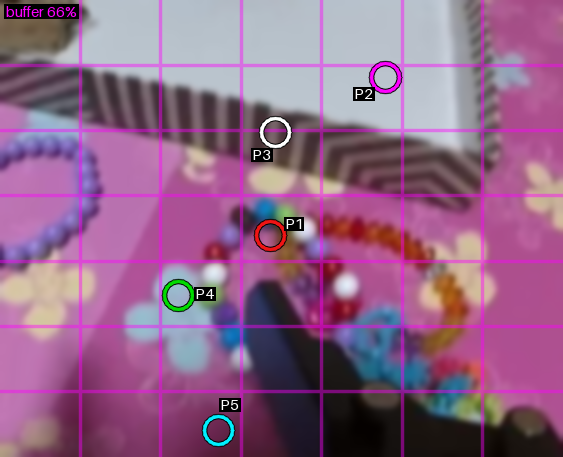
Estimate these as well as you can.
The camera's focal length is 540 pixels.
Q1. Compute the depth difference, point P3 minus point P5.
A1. Estimated 4.4 centimeters.

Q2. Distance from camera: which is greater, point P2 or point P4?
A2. My answer is point P2.

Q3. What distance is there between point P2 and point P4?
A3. I'd say 16.4 centimeters.

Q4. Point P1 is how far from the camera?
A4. Depth: 21.9 centimeters.

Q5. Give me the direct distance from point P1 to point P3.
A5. approx 4.2 centimeters

